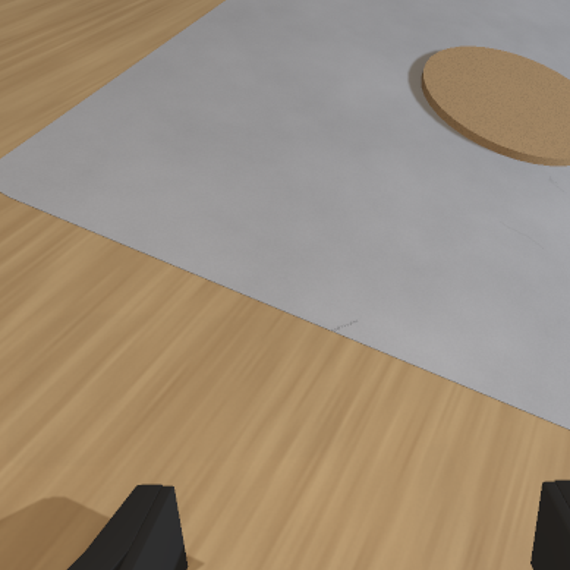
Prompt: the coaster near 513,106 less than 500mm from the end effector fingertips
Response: Yes.

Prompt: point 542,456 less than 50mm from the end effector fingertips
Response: No.

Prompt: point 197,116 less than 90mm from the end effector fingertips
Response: No.

